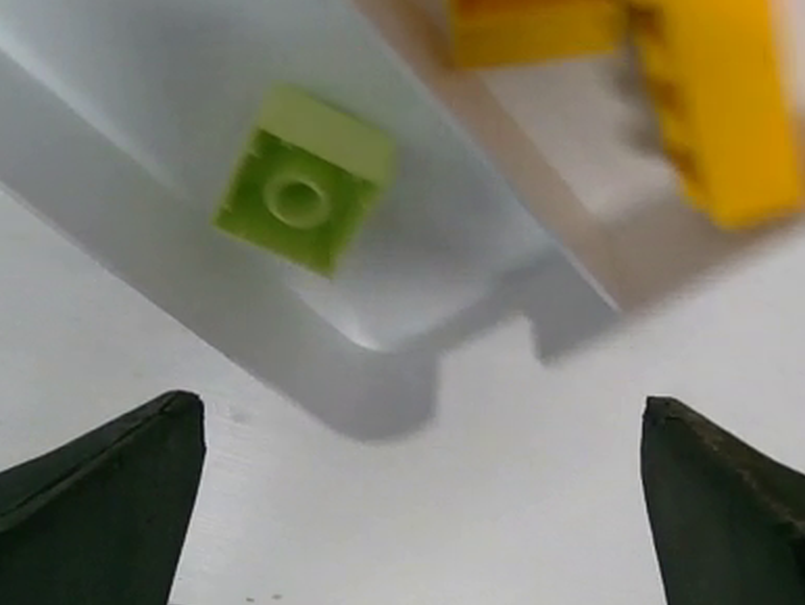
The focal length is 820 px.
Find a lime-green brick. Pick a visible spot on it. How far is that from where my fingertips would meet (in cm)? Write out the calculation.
Where the fingertips would meet: at (417, 413), depth: about 14.9 cm
Lime-green brick: at (311, 172), depth: about 18.6 cm
Forward = object depth - fingertip depth = 18.6 - 14.9 = 3.7 cm
Right of the fingertips: about -2.5 cm
Down from the fingertips: about -5.1 cm
Straight-line distance = sqrt(forward^2 + right^2 + down^2) = sqrt(3.7^2 + (-2.5)^2 + (-5.1)^2) = 6.8 cm
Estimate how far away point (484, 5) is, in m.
0.160
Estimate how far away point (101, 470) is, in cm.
10.8
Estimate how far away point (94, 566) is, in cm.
10.7
